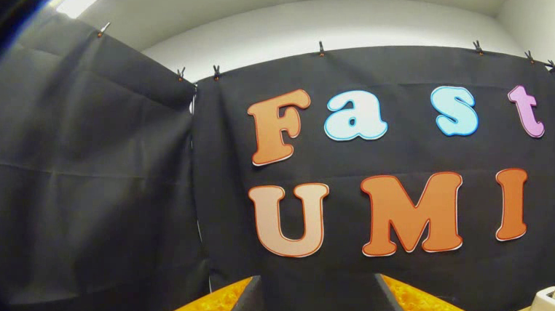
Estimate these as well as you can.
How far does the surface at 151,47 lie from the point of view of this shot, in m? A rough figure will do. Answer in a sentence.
The depth of the surface at 151,47 is 2.03 m.
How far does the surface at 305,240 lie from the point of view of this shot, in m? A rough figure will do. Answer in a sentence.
The depth of the surface at 305,240 is 0.79 m.
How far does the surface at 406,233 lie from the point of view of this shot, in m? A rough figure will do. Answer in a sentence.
The depth of the surface at 406,233 is 0.62 m.
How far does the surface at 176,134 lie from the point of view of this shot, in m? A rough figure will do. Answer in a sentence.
The depth of the surface at 176,134 is 1.04 m.
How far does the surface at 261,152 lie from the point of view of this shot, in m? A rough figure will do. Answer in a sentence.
The depth of the surface at 261,152 is 0.98 m.
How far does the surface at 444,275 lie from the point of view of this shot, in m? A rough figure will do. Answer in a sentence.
The depth of the surface at 444,275 is 0.52 m.
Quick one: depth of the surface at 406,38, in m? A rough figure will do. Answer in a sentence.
Along the camera's viewing axis, the surface at 406,38 is 1.12 m out.
